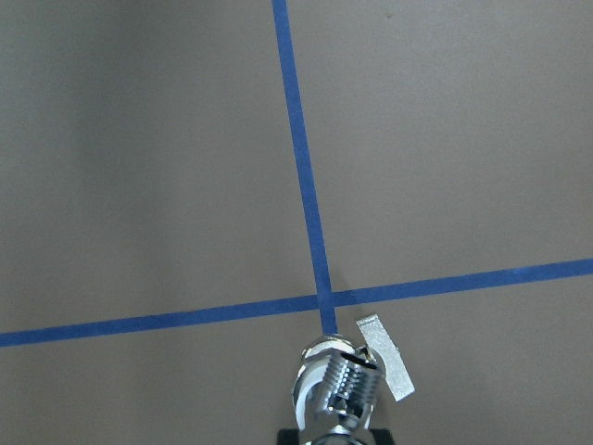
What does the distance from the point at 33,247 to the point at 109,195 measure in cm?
7.0

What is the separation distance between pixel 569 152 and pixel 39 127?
373mm

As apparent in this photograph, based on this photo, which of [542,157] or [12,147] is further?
[12,147]

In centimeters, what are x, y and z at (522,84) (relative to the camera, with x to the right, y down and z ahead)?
(14.8, -9.0, 28.1)

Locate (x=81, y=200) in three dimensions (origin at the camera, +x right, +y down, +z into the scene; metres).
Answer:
(-0.158, -0.015, 0.313)

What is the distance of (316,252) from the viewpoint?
29.1 centimetres

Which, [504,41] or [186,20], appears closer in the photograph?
[504,41]

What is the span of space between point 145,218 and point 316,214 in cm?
12.2

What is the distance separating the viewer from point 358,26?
29.6 centimetres

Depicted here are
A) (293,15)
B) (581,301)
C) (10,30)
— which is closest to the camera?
(581,301)

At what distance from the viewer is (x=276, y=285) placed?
0.29 metres

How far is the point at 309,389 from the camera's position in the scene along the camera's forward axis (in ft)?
0.71

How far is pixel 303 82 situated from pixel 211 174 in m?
0.09

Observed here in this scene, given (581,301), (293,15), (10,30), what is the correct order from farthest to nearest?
(10,30), (293,15), (581,301)

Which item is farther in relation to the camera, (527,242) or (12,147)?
(12,147)

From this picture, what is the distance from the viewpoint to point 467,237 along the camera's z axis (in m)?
0.28

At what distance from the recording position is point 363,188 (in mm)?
290

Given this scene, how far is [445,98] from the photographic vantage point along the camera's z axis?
0.940ft

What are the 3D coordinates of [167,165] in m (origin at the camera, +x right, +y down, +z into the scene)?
(-0.093, -0.040, 0.307)

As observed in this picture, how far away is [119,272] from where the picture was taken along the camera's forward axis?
30.6 centimetres

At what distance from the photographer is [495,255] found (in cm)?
27.7

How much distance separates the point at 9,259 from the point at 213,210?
0.16 m

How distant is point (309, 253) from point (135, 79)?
0.18m
